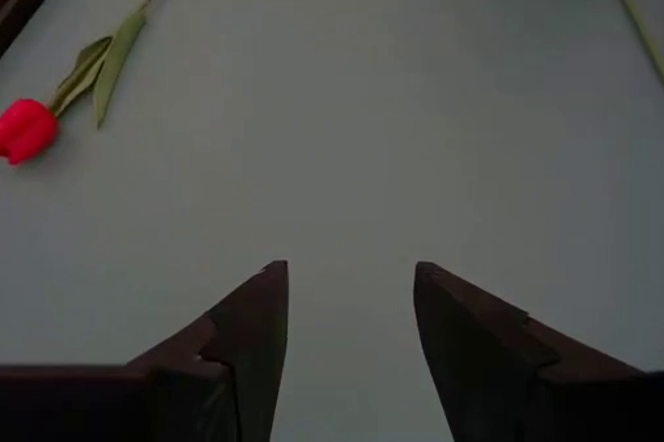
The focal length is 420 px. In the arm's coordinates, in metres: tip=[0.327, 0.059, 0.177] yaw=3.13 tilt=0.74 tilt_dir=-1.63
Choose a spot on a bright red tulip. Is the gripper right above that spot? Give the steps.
Bright red tulip: at (22, 134)
Spot straight below the gripper: (323, 345)
Offset right in the picture ≈ -0.206 m
Offset up in the picture ≈ 0.133 m
Picture right, in the arm's axes = (cos(yaw), sin(yaw)) = (cos(3.13), sin(3.13)) = (-1.000, 0.012)
Picture up, in the arm's axes = (-sin(yaw), cos(yaw)) = (-0.012, -1.000)
Move = offset right * picture right + offset up * picture up = -0.206 * (-1.000, 0.012) + 0.133 * (-0.012, -1.000) = (0.204, -0.135) m
Goal = tip + move = (0.327, 0.059) + (0.204, -0.135) = (0.531, -0.076) m
Length of the move = sqrt(0.204^2 + (-0.135)^2) = 0.245 m
Lined up (within 0.02 m)? 0.245 >= 0.02, so no
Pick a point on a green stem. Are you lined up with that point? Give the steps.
Green stem: at (630, 5)
Spot straight below the gripper: (323, 345)
Offset right in the picture ≈ 0.267 m
Offset up in the picture ≈ 0.279 m
Picture right, in the arm's axes = (cos(yaw), sin(yaw)) = (cos(3.13), sin(3.13)) = (-1.000, 0.012)
Picture up, in the arm's axes = (-sin(yaw), cos(yaw)) = (-0.012, -1.000)
Move = offset right * picture right + offset up * picture up = 0.267 * (-1.000, 0.012) + 0.279 * (-0.012, -1.000) = (-0.270, -0.276) m
Goal = tip + move = (0.327, 0.059) + (-0.270, -0.276) = (0.057, -0.217) m
Length of the move = sqrt((-0.270)^2 + (-0.276)^2) = 0.386 m
Lined up (within 0.02 m)? 0.386 >= 0.02, so no
